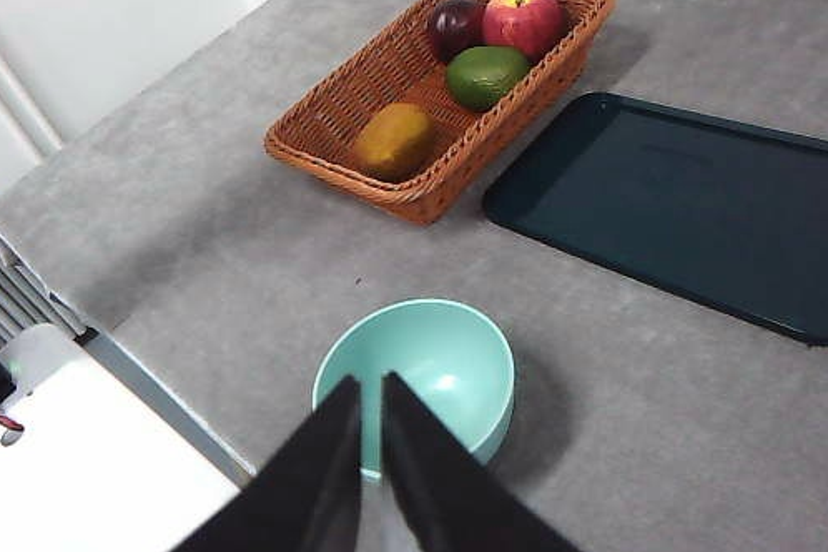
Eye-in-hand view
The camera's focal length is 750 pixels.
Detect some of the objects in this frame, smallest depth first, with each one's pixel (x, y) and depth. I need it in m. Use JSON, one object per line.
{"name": "mint green bowl", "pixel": [456, 359], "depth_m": 0.475}
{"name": "yellow mango", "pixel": [398, 140], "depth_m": 0.604}
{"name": "green avocado", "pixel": [478, 77], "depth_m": 0.628}

